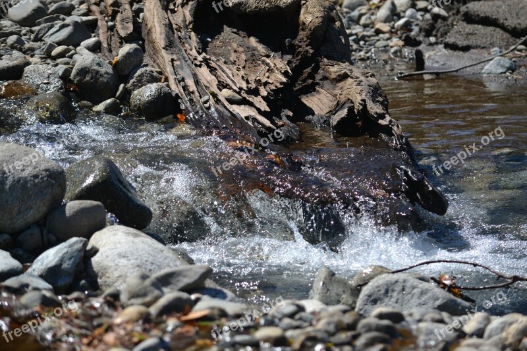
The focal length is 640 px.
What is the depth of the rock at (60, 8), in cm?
897.7
